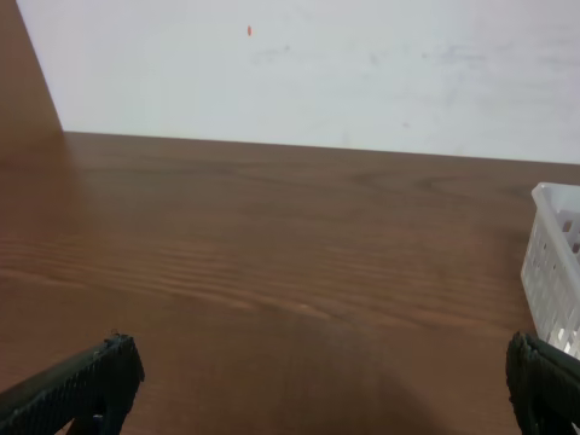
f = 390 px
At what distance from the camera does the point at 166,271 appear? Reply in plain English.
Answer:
Somewhere near 37.7 cm.
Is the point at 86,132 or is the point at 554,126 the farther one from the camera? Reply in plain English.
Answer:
That's the point at 86,132.
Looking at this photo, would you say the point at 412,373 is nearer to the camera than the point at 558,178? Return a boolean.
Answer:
true
